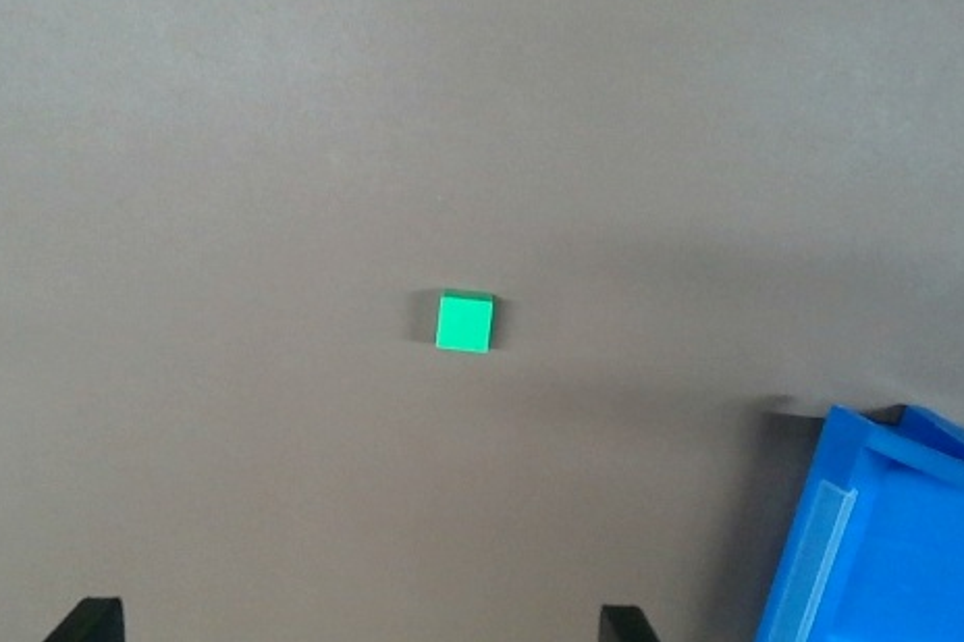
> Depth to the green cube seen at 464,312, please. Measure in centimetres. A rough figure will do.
approximately 54 centimetres
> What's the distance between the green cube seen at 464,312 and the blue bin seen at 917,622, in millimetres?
approximately 424 millimetres
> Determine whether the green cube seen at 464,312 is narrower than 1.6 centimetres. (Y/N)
N
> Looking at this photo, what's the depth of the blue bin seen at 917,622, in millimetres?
approximately 608 millimetres
